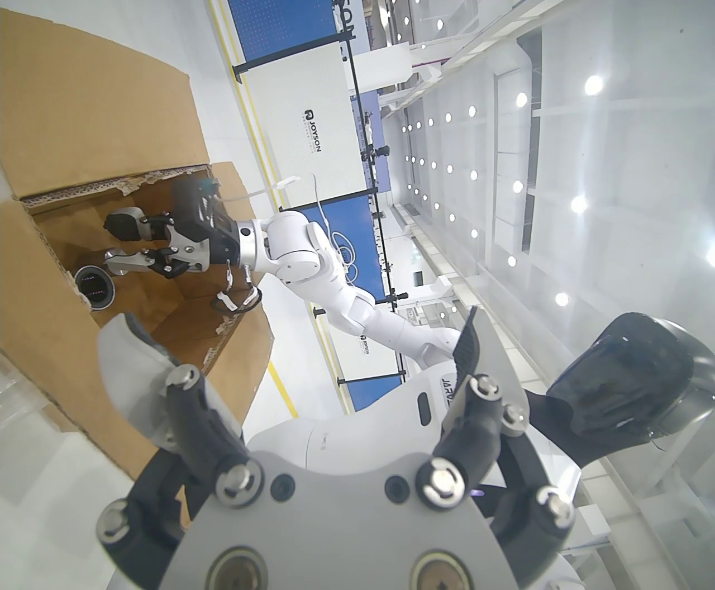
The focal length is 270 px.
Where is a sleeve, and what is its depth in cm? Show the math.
Pixel: (95, 286)
Edges: (83, 267), (109, 305)
Apparent span = sqrt((109 - 83)**2 + (305 - 267)**2) = 46 px
Real span ~ 4.9 cm
Distance from the camera = focal length * real span / apparent span = 270 * 4.9 / 46 = 28.8 cm
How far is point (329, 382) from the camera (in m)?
4.175
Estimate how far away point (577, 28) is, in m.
3.633
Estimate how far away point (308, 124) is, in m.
2.642
